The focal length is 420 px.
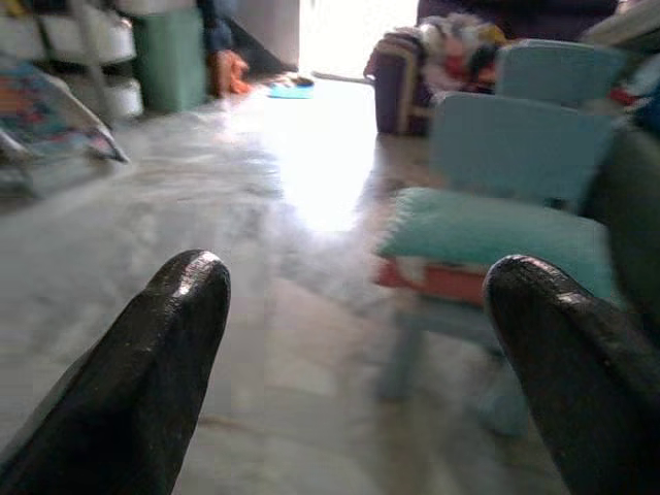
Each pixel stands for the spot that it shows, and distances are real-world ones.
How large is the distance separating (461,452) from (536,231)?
1.684ft

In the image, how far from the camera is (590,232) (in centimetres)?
88.1

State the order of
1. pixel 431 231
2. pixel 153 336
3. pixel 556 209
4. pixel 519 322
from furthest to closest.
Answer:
pixel 556 209 → pixel 431 231 → pixel 519 322 → pixel 153 336

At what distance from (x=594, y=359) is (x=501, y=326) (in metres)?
0.026

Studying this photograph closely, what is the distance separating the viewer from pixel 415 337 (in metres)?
0.935

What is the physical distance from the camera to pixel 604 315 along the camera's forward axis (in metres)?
0.071

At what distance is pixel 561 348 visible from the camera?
0.074m

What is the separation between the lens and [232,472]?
86.5 cm

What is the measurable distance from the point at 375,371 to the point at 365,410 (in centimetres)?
12.3

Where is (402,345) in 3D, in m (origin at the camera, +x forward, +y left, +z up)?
(0.950, -0.153, -0.226)

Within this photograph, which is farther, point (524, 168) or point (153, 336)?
point (524, 168)

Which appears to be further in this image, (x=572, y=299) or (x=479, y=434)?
(x=479, y=434)

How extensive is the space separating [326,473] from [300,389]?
0.705ft

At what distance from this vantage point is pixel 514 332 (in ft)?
0.289

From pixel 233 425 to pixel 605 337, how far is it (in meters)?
1.004

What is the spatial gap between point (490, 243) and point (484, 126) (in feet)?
0.954

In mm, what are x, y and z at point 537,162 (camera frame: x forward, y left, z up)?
(949, -459, 189)

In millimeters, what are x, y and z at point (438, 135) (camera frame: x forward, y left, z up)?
(977, -241, 257)

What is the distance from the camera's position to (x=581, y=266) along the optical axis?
2.657ft

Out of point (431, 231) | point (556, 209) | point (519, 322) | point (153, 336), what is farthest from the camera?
point (556, 209)

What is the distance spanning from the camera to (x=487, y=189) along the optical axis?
103.3 centimetres

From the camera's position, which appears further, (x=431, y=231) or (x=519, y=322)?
(x=431, y=231)

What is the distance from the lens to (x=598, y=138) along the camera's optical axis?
0.908m
